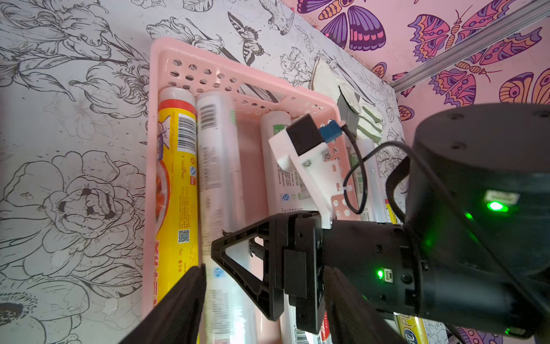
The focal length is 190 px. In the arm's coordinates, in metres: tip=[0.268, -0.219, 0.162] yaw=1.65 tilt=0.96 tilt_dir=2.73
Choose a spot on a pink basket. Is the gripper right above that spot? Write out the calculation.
Pink basket: at (186, 67)
Where the gripper would land: (199, 259)
Offset right in the image ≈ -0.042 m
Offset up in the image ≈ 0.172 m
Image right, in the arm's axes = (cos(yaw), sin(yaw)) = (cos(1.65), sin(1.65)) = (-0.079, 0.997)
Image up, in the arm's axes = (-sin(yaw), cos(yaw)) = (-0.997, -0.079)
Move = offset right × image right + offset up × image up = -0.042 × (-0.079, 0.997) + 0.172 × (-0.997, -0.079) = (-0.168, -0.055) m
Target = tip + move = (0.268, -0.219) + (-0.168, -0.055) = (0.100, -0.274) m
Distance to move = √((-0.168)² + (-0.055)²) = 0.177 m
Lined up (within 0.02 m)? 0.177 ≥ 0.02, so no
